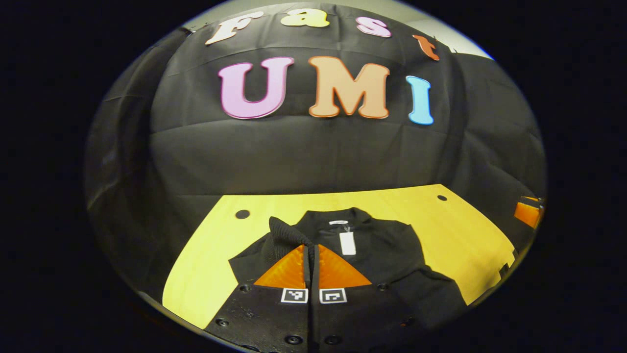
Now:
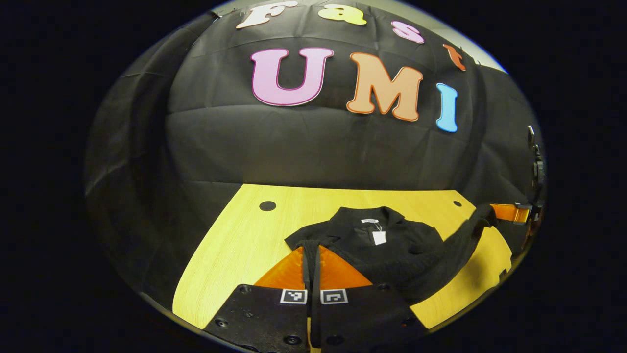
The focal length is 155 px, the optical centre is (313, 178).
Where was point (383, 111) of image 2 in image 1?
[348, 111]
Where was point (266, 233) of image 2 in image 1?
[239, 238]
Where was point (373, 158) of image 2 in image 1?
[345, 160]
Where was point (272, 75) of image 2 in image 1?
[238, 89]
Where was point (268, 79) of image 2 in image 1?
[235, 93]
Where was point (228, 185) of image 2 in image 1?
[209, 197]
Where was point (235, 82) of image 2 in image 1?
[207, 99]
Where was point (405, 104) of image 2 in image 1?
[372, 102]
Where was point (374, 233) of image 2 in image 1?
[341, 234]
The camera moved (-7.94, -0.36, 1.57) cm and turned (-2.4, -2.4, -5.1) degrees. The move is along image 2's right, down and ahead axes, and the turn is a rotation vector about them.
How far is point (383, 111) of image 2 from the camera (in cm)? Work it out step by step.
In image 1: (348, 111)
Lens distortion: too large to triangulate
Estimated depth ≈ 47.1 cm
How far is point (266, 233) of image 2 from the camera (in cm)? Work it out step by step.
In image 1: (239, 238)
Lens distortion: too large to triangulate
Estimated depth ≈ 35.3 cm
